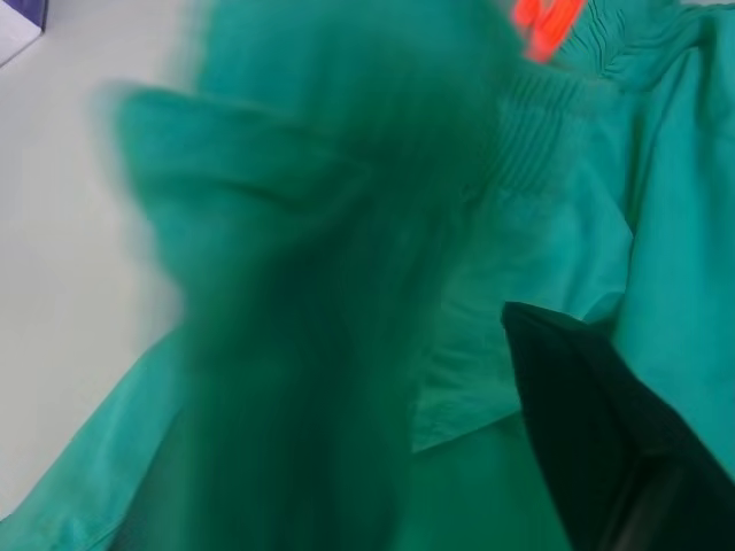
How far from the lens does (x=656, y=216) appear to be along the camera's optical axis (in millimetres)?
147

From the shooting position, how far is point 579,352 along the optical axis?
72 mm

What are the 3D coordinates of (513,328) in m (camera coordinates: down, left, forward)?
(0.011, -0.031, 0.095)

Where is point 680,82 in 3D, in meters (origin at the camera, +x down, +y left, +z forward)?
(-0.067, -0.107, 0.152)

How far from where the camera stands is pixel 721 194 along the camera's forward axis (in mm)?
143

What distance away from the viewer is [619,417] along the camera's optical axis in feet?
0.208

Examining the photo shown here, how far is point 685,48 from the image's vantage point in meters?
0.154

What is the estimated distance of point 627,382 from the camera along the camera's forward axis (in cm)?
6.8

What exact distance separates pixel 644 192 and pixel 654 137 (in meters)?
0.020

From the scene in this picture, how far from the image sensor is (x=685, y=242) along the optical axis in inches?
5.69

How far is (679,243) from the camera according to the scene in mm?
145

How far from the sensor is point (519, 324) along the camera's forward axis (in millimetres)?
92

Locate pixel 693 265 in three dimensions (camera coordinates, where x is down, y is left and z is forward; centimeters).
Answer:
(-0.4, -10.4, 14.3)
